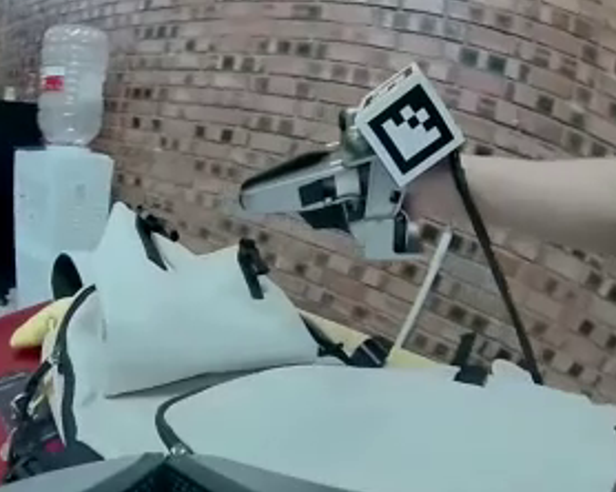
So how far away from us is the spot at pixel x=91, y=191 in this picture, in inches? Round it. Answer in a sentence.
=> Relative to the camera, the spot at pixel x=91, y=191 sits at a depth of 42 in.
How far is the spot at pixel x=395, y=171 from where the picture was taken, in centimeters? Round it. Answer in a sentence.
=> The distance between the lens and the spot at pixel x=395, y=171 is 28 cm.
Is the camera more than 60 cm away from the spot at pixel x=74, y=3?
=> Yes
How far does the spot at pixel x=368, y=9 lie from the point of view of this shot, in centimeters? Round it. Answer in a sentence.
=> Measured from the camera, the spot at pixel x=368, y=9 is 94 cm away.
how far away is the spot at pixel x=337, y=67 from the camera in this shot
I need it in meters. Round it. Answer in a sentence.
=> The camera is separated from the spot at pixel x=337, y=67 by 1.00 m.
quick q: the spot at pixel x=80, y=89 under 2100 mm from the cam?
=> Yes
